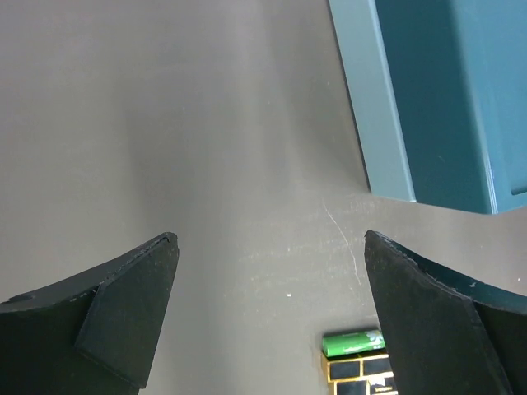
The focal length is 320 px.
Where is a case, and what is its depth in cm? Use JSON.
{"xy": [358, 371], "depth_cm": 33.8}
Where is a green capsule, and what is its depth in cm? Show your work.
Position in the image: (352, 342)
Edges: (351, 333), (354, 353)
Size in the image = sqrt((354 - 351)^2 + (353 - 333)^2) = 20 px
Physical size ≈ 2.0 cm
Depth = focal length * physical size / size in the image = 320 * 2.0 / 20 = 32.0 cm
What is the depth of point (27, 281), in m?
0.309
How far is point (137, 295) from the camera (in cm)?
10.6
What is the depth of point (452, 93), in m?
0.196
